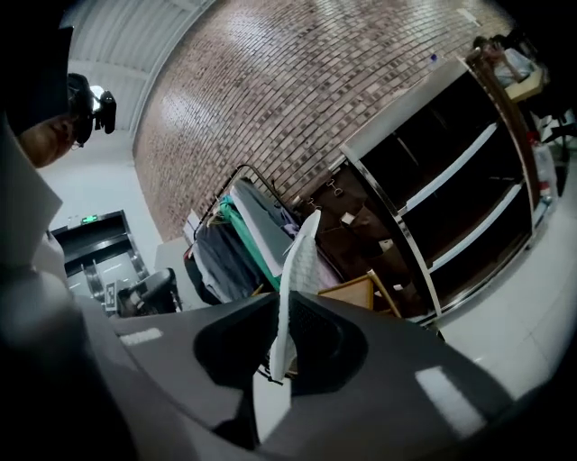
What is the Euclidean distance between point x=250, y=208 and point x=388, y=254 in cm?
63.8 cm.

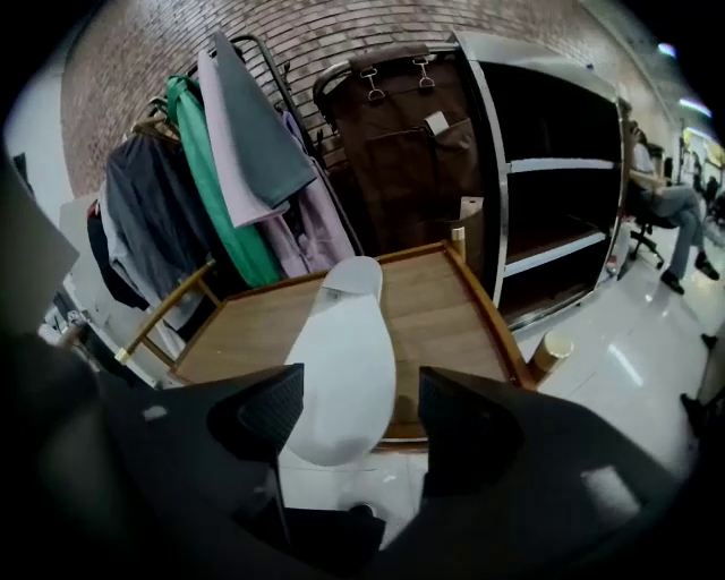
What is the Euclidean distance between point x=233, y=185 and point x=267, y=148 in cm?
9.8 cm.

